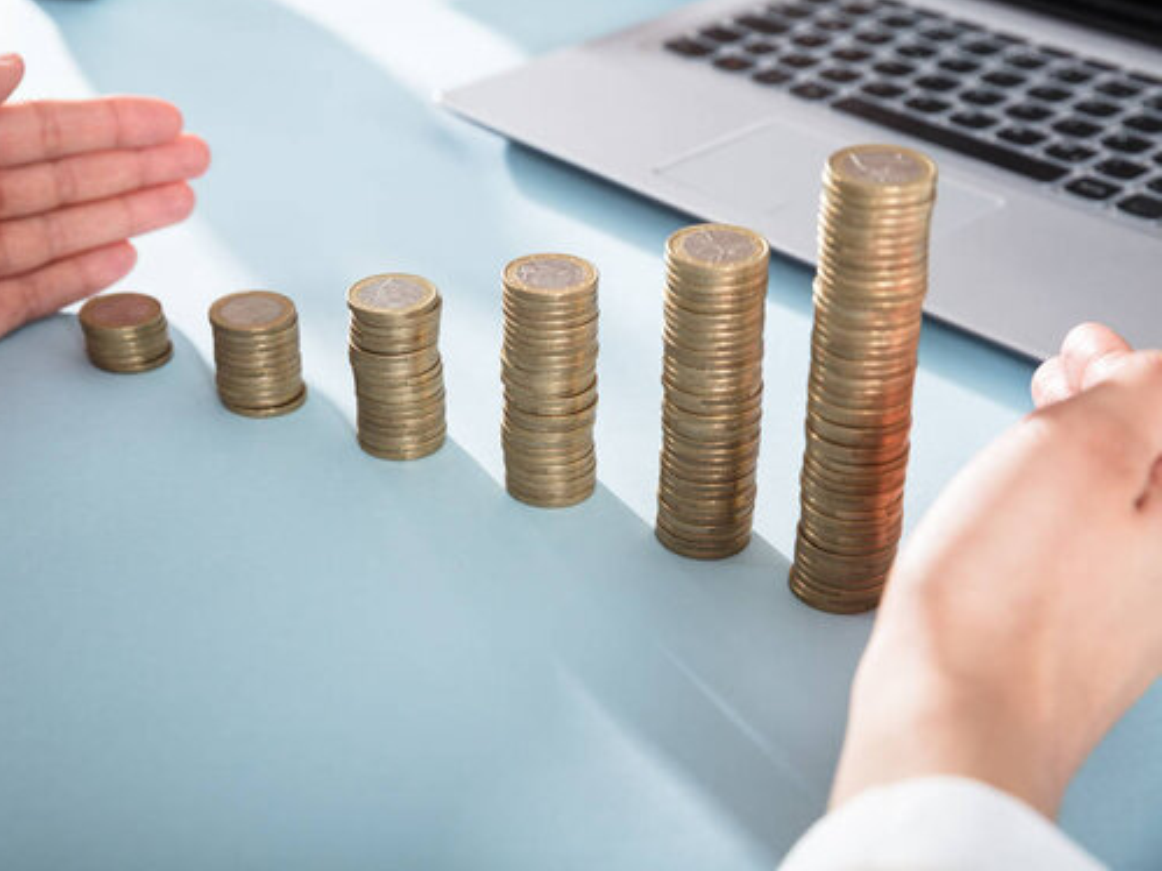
**Question:** Could you figure out which of the surface at (713, 697) and the keyboard key at pixel (951, 138) is farther away?
a) the surface at (713, 697)
b) the keyboard key at pixel (951, 138)
**Answer:** b

**Question:** What's the depth to the surface at (581, 704)?
a) 55 cm
b) 108 cm
c) 210 cm
**Answer:** a

**Question:** At what distance from the camera does the surface at (951, 674) appear?
a) 49 cm
b) 32 cm
**Answer:** a

**Question:** depth of the surface at (902, 294)
a) 82 cm
b) 54 cm
c) 35 cm
d) 23 cm
**Answer:** b

**Question:** How far is it from the keyboard key at pixel (951, 138) over to the surface at (951, 674)?
a) 30 cm
b) 20 cm
c) 13 cm
d) 46 cm
**Answer:** a

